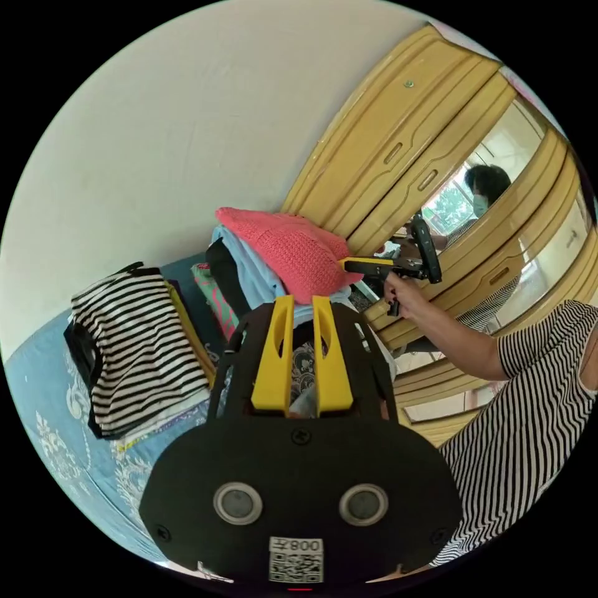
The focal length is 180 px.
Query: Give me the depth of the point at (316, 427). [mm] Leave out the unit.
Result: 49
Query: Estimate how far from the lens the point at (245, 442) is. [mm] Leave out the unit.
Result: 44
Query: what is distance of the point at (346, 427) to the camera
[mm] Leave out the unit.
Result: 49
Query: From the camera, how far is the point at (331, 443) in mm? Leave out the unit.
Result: 45
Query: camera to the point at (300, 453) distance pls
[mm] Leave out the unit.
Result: 42
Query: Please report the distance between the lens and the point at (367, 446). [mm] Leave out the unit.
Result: 43
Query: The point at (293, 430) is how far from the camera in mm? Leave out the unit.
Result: 48
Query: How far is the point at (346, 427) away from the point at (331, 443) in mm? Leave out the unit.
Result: 7
